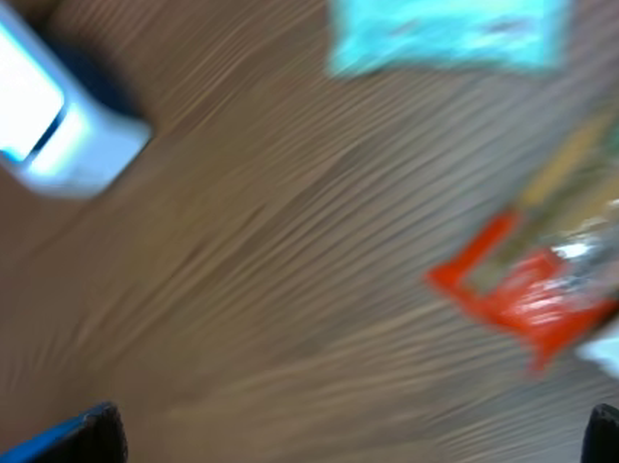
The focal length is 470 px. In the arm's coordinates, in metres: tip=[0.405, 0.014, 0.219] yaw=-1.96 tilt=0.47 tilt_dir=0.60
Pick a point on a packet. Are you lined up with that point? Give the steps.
Packet: at (500, 34)
Spot straight below the gripper: (486, 262)
Offset right in the image ~ -0.002 m
Offset up in the image ~ 0.129 m
Image right, in the arm's axes = (cos(yaw), sin(yaw)) = (cos(-1.96), sin(-1.96)) = (-0.379, -0.925)
Image up, in the arm's axes = (-sin(yaw), cos(yaw)) = (0.925, -0.379)
Move = offset right * image right + offset up * image up = -0.002 * (-0.379, -0.925) + 0.129 * (0.925, -0.379) = (0.120, -0.047) m
Target = tip + move = (0.405, 0.014) + (0.120, -0.047) = (0.525, -0.033) m
Length of the move = sqrt(0.120**2 + (-0.047)**2) = 0.129 m
Lined up (within 0.02 m)? 0.129 >= 0.02, so no
